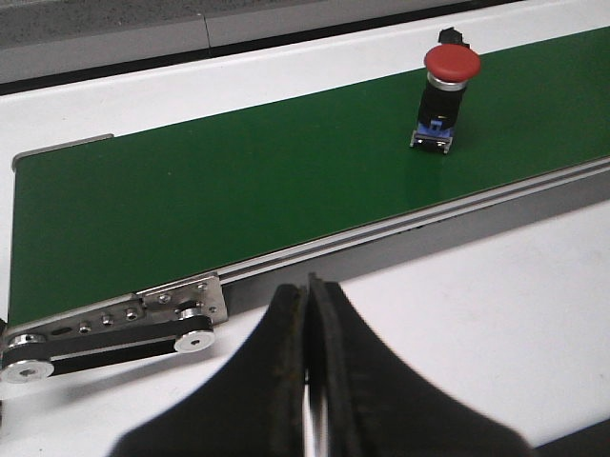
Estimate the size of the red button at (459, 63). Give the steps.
Physical size ≈ 3.6 cm
Endpoints: (424, 63), (479, 63)
Apparent size = 479 - 424 = 55 px
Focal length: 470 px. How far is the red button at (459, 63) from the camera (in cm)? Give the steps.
Depth = focal length × physical size / apparent size = 470 × 3.6 / 55 = 30.8 cm
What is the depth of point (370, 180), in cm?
35.5
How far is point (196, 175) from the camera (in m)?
0.360
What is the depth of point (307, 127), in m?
0.392
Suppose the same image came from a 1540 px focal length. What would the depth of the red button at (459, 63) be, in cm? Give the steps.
Depth = focal length × physical size / apparent size = 1540 × 3.6 / 55 = 100.8 cm
